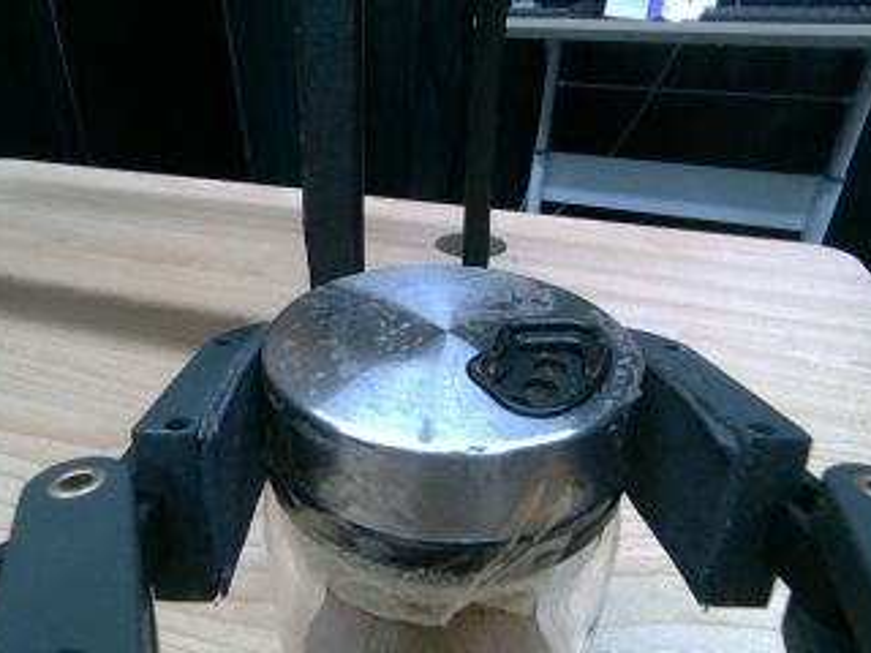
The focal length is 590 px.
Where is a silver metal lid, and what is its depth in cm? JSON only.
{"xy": [442, 455], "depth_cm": 5.7}
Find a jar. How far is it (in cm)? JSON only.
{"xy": [455, 374], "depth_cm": 6.8}
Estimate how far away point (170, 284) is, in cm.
35.5
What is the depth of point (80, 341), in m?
0.295
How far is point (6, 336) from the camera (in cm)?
30.1
